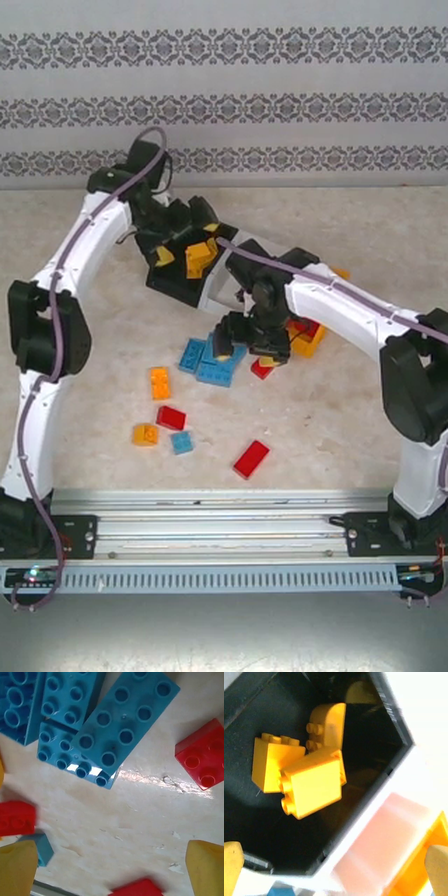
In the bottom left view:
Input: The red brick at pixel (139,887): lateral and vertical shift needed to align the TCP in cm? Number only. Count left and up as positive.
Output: [-3.0, -13.0]
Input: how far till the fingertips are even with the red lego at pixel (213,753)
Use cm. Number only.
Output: 4.6
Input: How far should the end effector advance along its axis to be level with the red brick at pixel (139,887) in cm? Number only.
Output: 7.2
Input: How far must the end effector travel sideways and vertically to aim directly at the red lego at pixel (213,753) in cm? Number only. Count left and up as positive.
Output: [-6.1, 2.9]
